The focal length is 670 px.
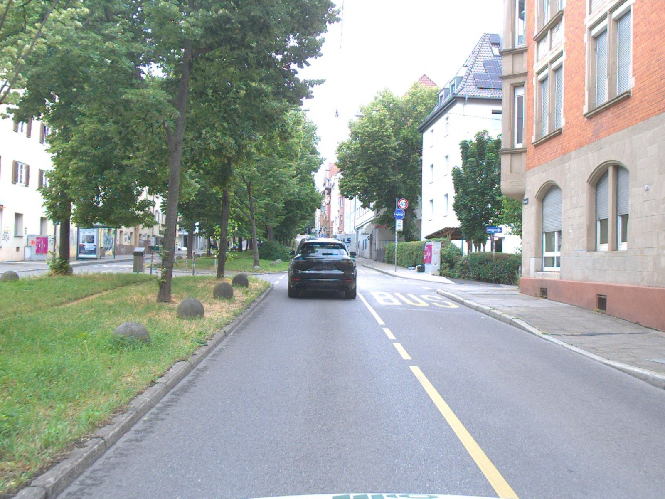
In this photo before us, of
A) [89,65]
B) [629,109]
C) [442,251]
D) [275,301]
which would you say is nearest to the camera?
[89,65]

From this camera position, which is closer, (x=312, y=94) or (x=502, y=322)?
(x=502, y=322)

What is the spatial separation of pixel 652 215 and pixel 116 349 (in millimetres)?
10750

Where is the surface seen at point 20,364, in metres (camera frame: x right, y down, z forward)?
(-3.14, 1.10, 6.86)

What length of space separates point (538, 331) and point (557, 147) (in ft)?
25.7

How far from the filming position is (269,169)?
34956mm

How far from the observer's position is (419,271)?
39468 mm

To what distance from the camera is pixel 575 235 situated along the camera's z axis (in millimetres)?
17730

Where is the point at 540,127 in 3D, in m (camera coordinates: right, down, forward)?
(6.55, -3.65, 20.96)

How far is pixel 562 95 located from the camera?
758 inches

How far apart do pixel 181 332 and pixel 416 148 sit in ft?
175

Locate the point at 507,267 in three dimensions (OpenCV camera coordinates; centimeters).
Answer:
(917, 91, 3494)

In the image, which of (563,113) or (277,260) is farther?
(277,260)

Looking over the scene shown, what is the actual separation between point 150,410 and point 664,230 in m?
10.9

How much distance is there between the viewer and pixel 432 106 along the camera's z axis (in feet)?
200

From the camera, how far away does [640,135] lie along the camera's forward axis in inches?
556

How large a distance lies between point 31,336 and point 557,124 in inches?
624

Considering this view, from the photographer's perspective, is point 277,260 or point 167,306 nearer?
point 167,306

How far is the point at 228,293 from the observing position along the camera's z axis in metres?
16.3

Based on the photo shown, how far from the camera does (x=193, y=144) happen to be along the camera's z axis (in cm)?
2030

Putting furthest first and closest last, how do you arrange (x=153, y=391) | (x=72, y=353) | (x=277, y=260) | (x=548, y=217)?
1. (x=277, y=260)
2. (x=548, y=217)
3. (x=72, y=353)
4. (x=153, y=391)

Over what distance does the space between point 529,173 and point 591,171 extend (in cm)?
486

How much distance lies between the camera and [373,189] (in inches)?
2342
